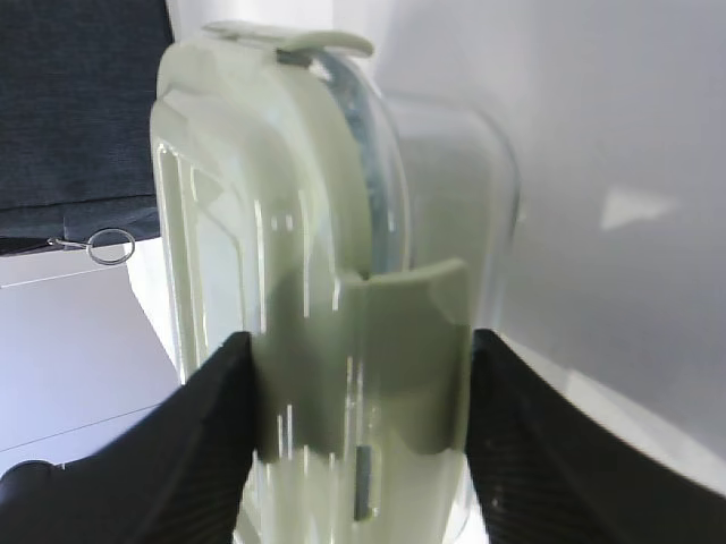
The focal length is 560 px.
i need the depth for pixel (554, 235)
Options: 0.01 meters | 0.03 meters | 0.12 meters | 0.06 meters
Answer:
0.12 meters
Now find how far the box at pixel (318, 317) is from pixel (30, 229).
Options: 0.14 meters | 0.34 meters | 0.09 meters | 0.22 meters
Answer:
0.34 meters
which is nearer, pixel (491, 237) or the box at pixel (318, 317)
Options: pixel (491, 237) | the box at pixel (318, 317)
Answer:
the box at pixel (318, 317)
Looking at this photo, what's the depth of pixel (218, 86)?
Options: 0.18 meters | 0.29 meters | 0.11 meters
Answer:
0.11 meters
